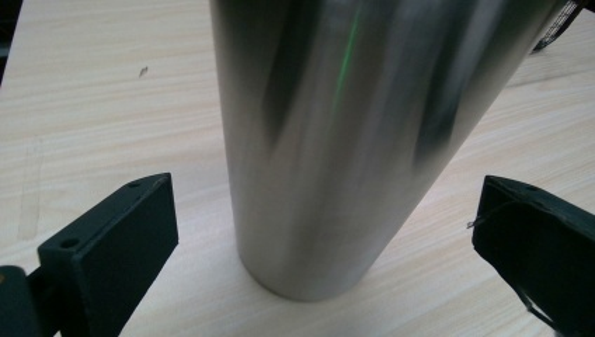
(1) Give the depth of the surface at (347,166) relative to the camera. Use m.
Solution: 0.088 metres.
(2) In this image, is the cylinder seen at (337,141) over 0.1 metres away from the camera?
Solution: Nope.
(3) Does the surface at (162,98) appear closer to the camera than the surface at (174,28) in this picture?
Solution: Yep.
